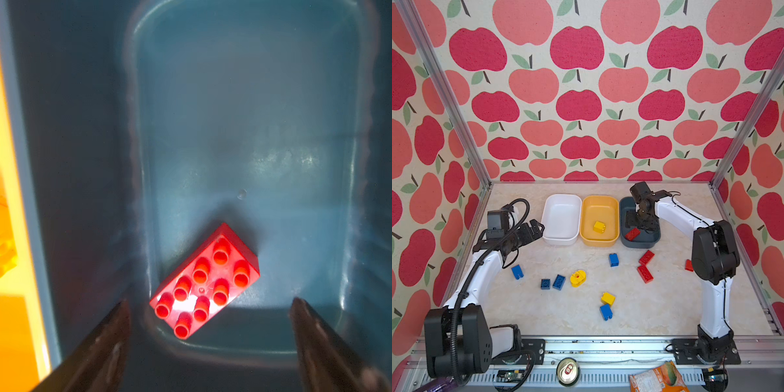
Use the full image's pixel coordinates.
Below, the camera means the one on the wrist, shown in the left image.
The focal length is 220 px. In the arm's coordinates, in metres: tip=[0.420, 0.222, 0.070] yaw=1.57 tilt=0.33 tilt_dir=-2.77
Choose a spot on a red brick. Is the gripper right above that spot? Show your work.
Red brick: at (204, 282)
Going straight down, the gripper lands at: (215, 273)
Offset right in the picture ≈ -0.006 m
Offset up in the picture ≈ -0.003 m
Picture right, in the arm's axes = (cos(yaw), sin(yaw)) = (cos(1.57), sin(1.57)) = (0.001, 1.000)
Picture up, in the arm's axes = (-sin(yaw), cos(yaw)) = (-1.000, 0.001)
Move = offset right · picture right + offset up · picture up = -0.006 · (0.001, 1.000) + (-0.003) · (-1.000, 0.001) = (0.003, -0.006) m
New position = tip + move = (0.420, 0.222) + (0.003, -0.006) = (0.423, 0.216) m
Length of the move = √(0.003² + (-0.006)²) = 0.007 m
Lined up (within 0.02 m)? 0.007 < 0.02, so yes
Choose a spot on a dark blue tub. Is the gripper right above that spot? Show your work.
Dark blue tub: at (250, 118)
Going straight down, the gripper lands at: (215, 273)
Offset right in the picture ≈ 0.019 m
Offset up in the picture ≈ 0.082 m
Picture right, in the arm's axes = (cos(yaw), sin(yaw)) = (cos(1.57), sin(1.57)) = (0.001, 1.000)
Picture up, in the arm's axes = (-sin(yaw), cos(yaw)) = (-1.000, 0.001)
Move = offset right · picture right + offset up · picture up = 0.019 · (0.001, 1.000) + 0.082 · (-1.000, 0.001) = (-0.082, 0.019) m
New position = tip + move = (0.420, 0.222) + (-0.082, 0.019) = (0.338, 0.241) m
Length of the move = √((-0.082)² + 0.019²) = 0.084 m
Lined up (within 0.02 m)? 0.084 ≥ 0.02, so no
